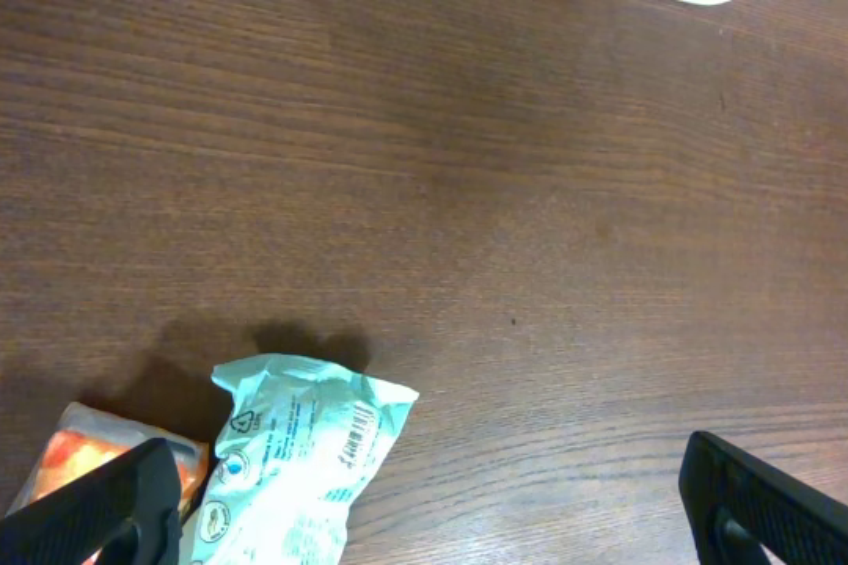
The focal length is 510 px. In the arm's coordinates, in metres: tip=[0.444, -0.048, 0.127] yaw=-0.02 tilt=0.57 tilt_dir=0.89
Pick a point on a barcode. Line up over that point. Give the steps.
Barcode: pixel (363, 418)
Where the gripper would land: (323, 363)
Gap right in the image ~ 0.014 m
Gap up in the image ~ -0.022 m
Image right, in the arm's axes = (cos(yaw), sin(yaw)) = (cos(-0.02), sin(-0.02)) = (1.000, -0.020)
Image up, in the arm's axes = (-sin(yaw), cos(yaw)) = (0.020, 1.000)
Move = gap right * image right + gap up * image up = 0.014 * (1.000, -0.020) + (-0.022) * (0.020, 1.000) = (0.014, -0.022) m
Goal = tip + move = (0.444, -0.048) + (0.014, -0.022) = (0.458, -0.070) m
Distance to move = sqrt(0.014**2 + (-0.022)**2) = 0.026 m
Already lined up (within 0.02 m)? 0.026 >= 0.02, so no
